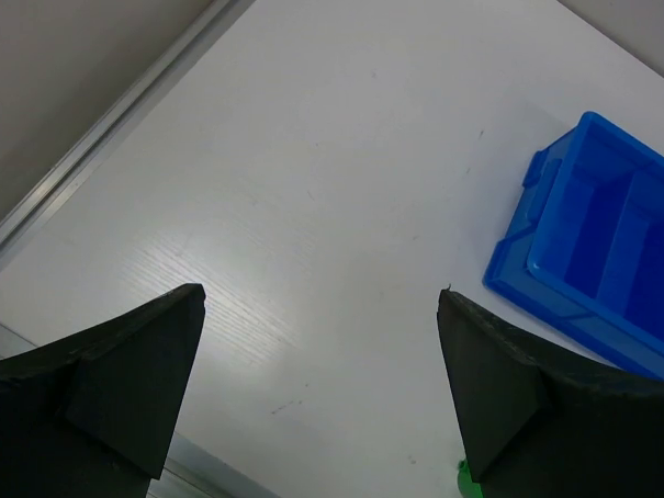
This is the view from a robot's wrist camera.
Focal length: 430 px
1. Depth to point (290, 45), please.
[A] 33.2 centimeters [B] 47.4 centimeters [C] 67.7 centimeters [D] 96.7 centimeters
[B]
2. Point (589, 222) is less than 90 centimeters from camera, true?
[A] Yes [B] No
[A]
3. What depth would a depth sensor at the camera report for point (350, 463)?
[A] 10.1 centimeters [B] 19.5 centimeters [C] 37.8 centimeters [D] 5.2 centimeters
[C]
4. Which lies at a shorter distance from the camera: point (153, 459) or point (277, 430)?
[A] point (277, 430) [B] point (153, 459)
[B]
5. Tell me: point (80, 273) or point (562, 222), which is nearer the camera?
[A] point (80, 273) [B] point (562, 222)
[A]
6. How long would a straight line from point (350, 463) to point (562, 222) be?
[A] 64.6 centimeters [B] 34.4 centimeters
[B]
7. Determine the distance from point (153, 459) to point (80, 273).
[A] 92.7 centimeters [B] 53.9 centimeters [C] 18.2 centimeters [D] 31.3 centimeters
[D]
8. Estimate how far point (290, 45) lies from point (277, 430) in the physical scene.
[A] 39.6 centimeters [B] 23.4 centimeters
[A]
